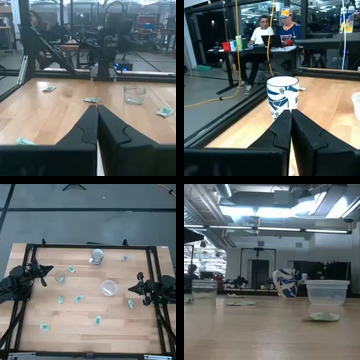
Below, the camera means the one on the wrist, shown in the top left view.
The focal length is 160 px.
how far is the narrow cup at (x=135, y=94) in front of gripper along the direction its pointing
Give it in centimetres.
38.0 cm
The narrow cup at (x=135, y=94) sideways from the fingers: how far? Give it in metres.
0.162 m to the right
